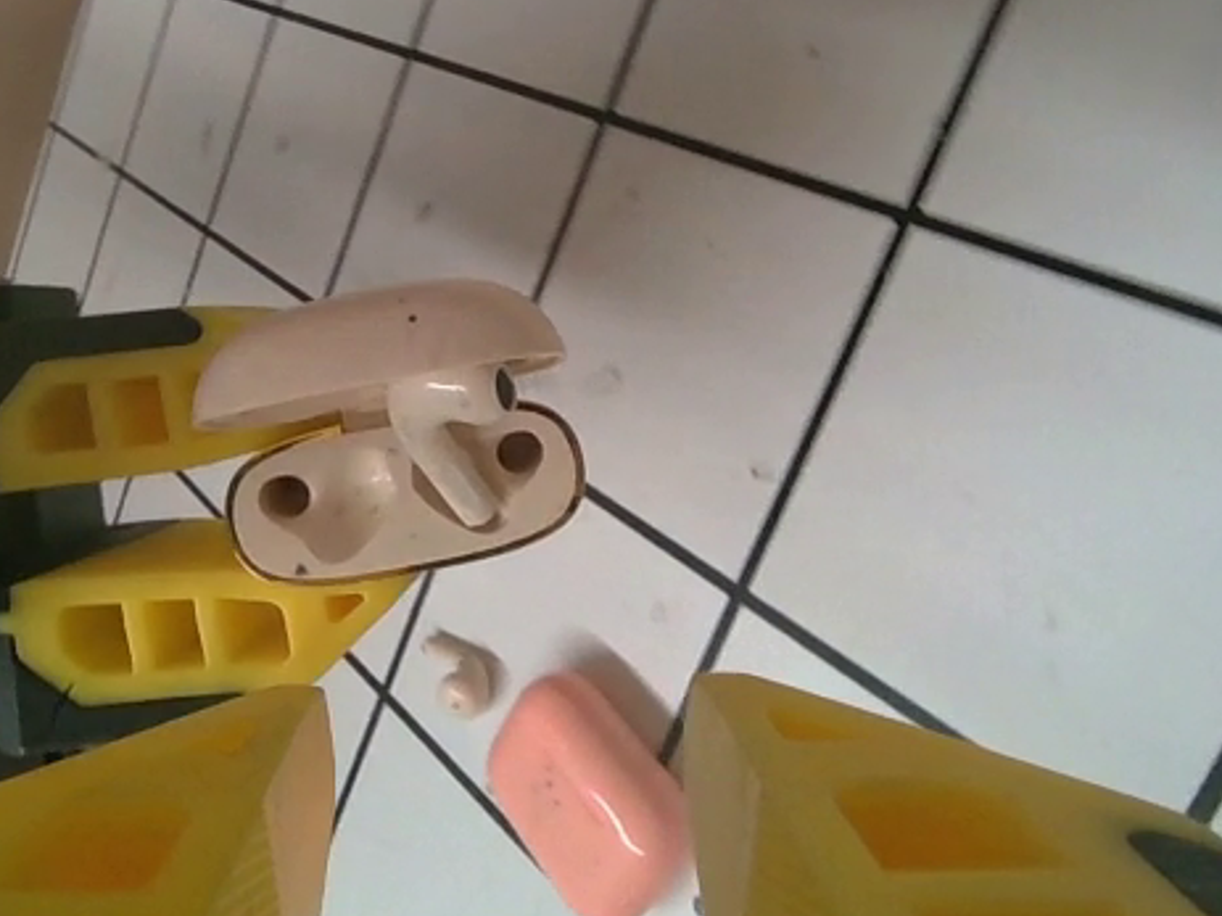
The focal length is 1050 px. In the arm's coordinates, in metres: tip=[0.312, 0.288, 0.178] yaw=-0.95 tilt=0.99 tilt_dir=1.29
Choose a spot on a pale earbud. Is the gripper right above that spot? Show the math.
Pale earbud: at (473, 397)
Where the gripper would land: (1068, 661)
Error right in the picture ~ -0.030 m
Error up in the picture ~ 0.040 m
Picture right, in the arm's axes = (cos(yaw), sin(yaw)) = (cos(-0.95), sin(-0.95)) = (0.582, -0.813)
Picture up, in the arm's axes = (-sin(yaw), cos(yaw)) = (0.813, 0.582)
Move = error right * picture right + error up * picture up = -0.030 * (0.582, -0.813) + 0.040 * (0.813, 0.582) = (0.015, 0.048) m
Goal = tip + move = (0.312, 0.288) + (0.015, 0.048) = (0.327, 0.336) m
Length of the move = sqrt(0.015**2 + 0.048**2) = 0.050 m
Lined up (within 0.02 m)? 0.050 >= 0.02, so no
